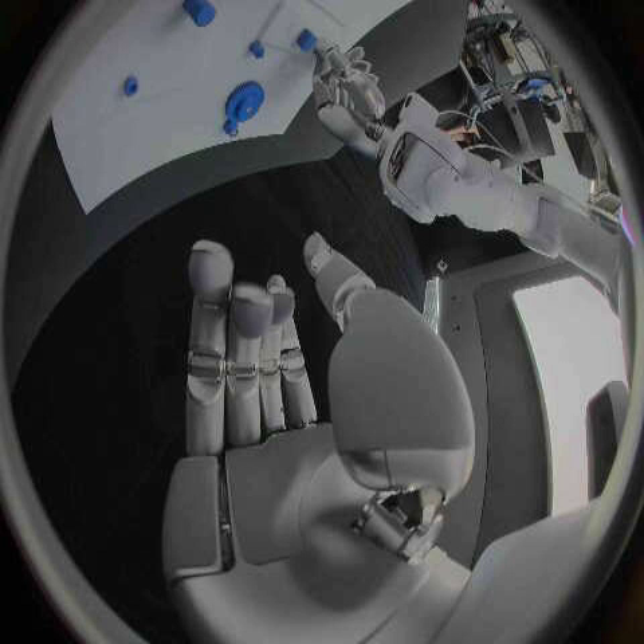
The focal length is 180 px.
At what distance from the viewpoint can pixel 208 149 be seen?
0.214 m

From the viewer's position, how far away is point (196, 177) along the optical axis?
0.252 m

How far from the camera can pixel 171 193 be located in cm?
22.9

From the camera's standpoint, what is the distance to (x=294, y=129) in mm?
329

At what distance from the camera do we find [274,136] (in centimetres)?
31.0

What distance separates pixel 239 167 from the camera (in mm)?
330

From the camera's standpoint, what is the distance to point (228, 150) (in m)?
0.256
